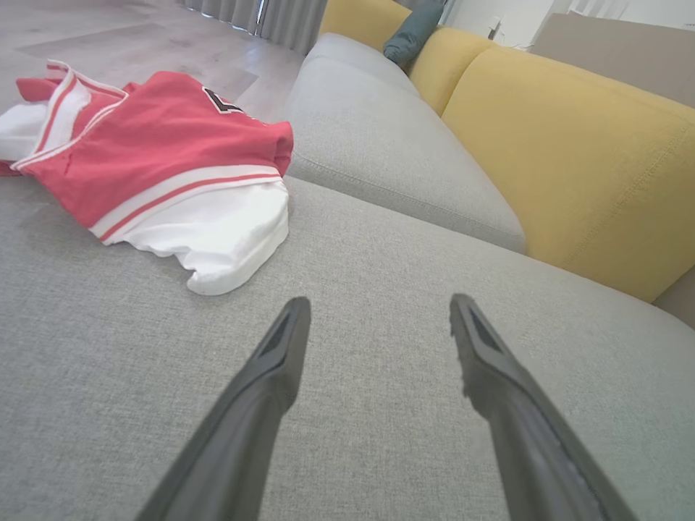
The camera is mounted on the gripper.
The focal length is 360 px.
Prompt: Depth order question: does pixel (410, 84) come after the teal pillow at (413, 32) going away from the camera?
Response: No.

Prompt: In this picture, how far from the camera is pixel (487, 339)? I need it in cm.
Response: Maybe 8.3 cm.

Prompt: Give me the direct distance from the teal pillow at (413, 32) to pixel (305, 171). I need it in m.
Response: 2.041 m or so.

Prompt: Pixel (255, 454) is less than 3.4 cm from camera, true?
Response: No.

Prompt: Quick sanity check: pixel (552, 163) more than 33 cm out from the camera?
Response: Yes.

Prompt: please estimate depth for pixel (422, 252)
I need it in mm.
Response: I'd estimate 390 mm.

